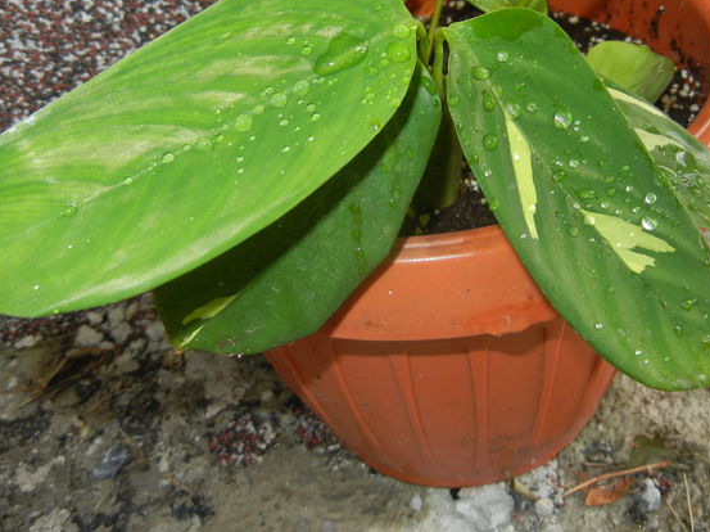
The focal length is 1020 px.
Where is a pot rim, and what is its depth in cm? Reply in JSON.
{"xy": [494, 246], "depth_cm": 38.1}
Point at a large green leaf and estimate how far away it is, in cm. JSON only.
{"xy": [177, 145], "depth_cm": 32.7}
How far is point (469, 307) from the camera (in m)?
0.39
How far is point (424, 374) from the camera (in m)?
0.45
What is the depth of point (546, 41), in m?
0.36
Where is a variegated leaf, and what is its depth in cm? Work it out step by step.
Location: (587, 202)
Opposite edges: (469, 22), (708, 384)
Size in the image = sqrt((708 - 469)^2 + (384 - 22)^2) = 434 px
Real size ≈ 14.8 cm
Depth = focal length * real size / size in the image = 1020 * 14.8 / 434 = 34.8 cm
